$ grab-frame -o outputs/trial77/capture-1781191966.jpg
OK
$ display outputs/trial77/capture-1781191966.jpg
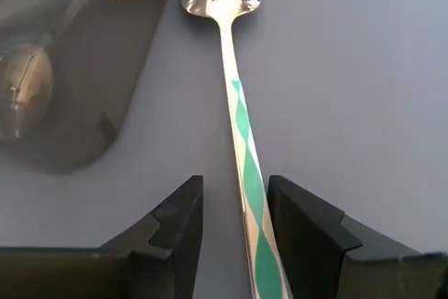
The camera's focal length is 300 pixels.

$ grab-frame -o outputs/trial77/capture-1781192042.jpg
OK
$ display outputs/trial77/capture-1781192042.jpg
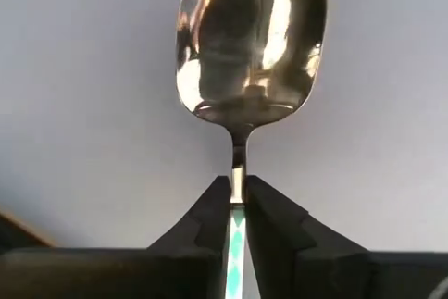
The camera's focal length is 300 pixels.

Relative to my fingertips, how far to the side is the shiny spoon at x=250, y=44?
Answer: 3 millimetres right
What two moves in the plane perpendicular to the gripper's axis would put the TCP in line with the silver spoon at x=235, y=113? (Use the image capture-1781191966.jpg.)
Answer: 0 millimetres right and 26 millimetres up
